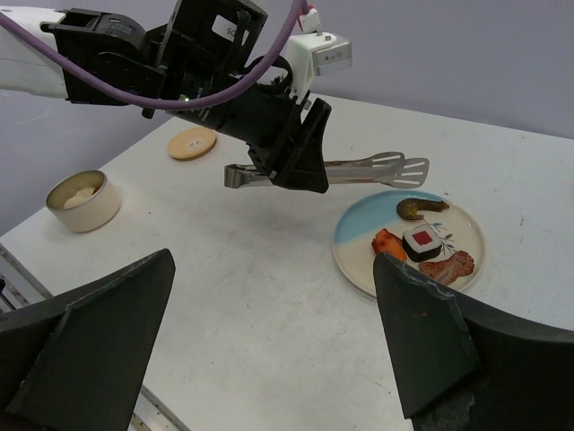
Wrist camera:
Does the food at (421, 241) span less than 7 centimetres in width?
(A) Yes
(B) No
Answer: A
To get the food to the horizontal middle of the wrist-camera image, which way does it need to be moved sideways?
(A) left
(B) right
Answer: A
